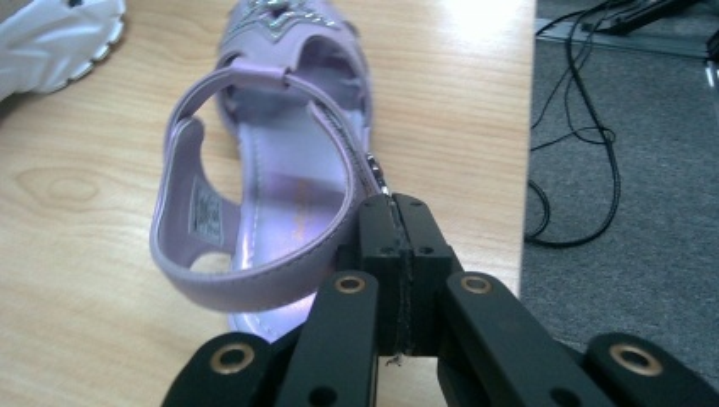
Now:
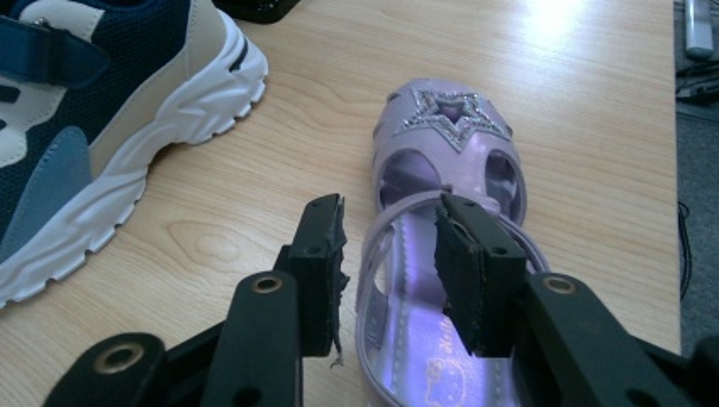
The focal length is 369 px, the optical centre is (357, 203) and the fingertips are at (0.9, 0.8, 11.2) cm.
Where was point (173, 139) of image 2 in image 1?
[16, 87]
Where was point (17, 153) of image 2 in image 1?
out of view
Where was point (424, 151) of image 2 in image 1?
[244, 50]
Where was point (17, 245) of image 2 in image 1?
out of view
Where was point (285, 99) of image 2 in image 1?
[148, 37]
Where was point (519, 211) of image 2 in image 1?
[367, 108]
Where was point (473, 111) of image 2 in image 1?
[300, 7]
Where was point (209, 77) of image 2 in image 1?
[42, 12]
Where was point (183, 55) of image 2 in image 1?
out of view
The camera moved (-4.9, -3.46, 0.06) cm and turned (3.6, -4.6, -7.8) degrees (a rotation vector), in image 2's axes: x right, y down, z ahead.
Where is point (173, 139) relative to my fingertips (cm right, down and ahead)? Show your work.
In image 1: (16, 87)
Lens distortion: small
Without the rotation = (16, 87) rotated by (-3.6, 4.6, 7.8) degrees = (88, 79)
Parallax in x = 88 - 173 = -85 px
Pixels from centre = 88 - 357 = -269 px
Depth = (focal length * move right - pixels from centre * move ahead) / parallax = (369 * (-4.9) - (-269) * 0.06) / (-85) = (-1808.1 - (-16.14)) / (-85) = -1791.96 / (-85) = 21.1 cm
Right of the camera = (x - centre x) * depth / focal length = (173 - 357) * 21.1 / 369 = -10.5 cm
Down from the camera = (y - centre y) * depth / focal length = (139 - 203) * 21.1 / 369 = -3.7 cm
Offset = (right, down, depth) - fingertips = (-10.5, -3.7, 21.1) - (0.9, 0.8, 11.2) = (-11.4, -4.5, 9.9) cm
Would closing now pinch that exact spot? no
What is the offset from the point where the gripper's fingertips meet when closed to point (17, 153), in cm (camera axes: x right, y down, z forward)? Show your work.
In image 1: out of view, so can't triangulate
Estimated depth: about 15.0 cm
Right of the camera: about -14.0 cm
Down from the camera: about -2.1 cm
Offset = (right, down, depth) - fingertips = (-14.0, -2.1, 15.0) - (0.9, 0.8, 11.2) = (-14.9, -2.9, 3.8) cm
Would closing now pinch that exact spot? no
